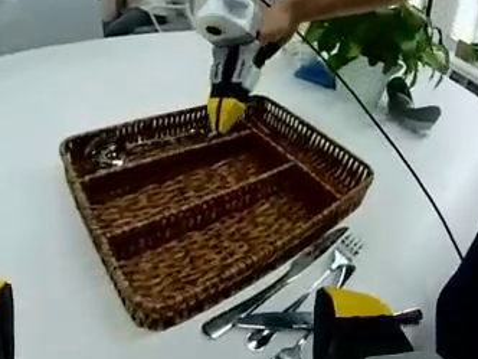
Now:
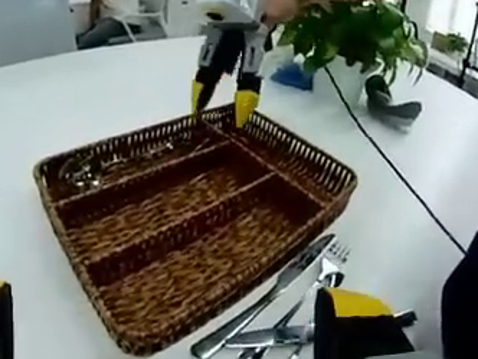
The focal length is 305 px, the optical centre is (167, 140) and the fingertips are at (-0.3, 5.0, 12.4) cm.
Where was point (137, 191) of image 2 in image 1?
[160, 171]
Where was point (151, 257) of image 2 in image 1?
[170, 235]
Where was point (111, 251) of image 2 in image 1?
[132, 226]
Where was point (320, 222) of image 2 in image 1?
[335, 213]
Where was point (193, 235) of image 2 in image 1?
[212, 217]
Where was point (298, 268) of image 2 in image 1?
[312, 257]
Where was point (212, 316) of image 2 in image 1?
[225, 296]
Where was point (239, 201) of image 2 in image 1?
[258, 187]
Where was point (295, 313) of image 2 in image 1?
[305, 300]
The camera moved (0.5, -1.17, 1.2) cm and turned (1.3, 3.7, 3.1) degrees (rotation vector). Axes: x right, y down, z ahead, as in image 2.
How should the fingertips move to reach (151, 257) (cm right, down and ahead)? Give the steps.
Match in image 1: (170, 235)
Lens distortion: too large to triangulate
Depth ≈ 29.1 cm
Right of the camera ≈ -1.5 cm
Down from the camera ≈ 11.8 cm
Offset = (right, down, depth) − fingertips = (-1.5, 11.8, 29.1) − (-0.3, 5.0, 12.4) = (-1.2, 6.8, 16.7) cm
If I closed now, would that point be between the fingertips? no
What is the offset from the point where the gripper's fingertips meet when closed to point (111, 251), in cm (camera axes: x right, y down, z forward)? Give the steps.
Match in image 1: (132, 226)
Lens distortion: too large to triangulate
Depth ≈ 25.7 cm
Right of the camera ≈ -5.0 cm
Down from the camera ≈ 10.0 cm
Offset = (right, down, depth) − fingertips = (-5.0, 10.0, 25.7) − (-0.3, 5.0, 12.4) = (-4.7, 5.0, 13.3) cm
If I closed now, would that point be between the fingertips? no
